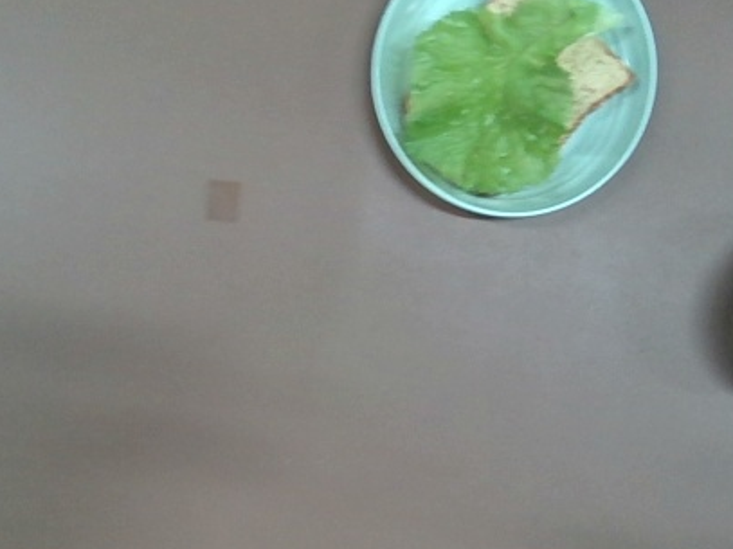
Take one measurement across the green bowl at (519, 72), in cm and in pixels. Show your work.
Real span: about 20.5 cm
Edges: (371, 72), (656, 72)
Span in the image = 656 - 371 = 285 px
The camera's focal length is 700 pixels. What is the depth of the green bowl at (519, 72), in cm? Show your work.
Distance from the camera = focal length * real span / span in the image = 700 * 20.5 / 285 = 50.4 cm
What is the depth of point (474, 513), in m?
0.543
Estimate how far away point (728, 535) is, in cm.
54.5
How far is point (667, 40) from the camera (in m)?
0.512
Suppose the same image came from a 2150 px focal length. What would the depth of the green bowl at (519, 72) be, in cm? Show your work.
Distance from the camera = focal length * real span / span in the image = 2150 * 20.5 / 285 = 154.6 cm
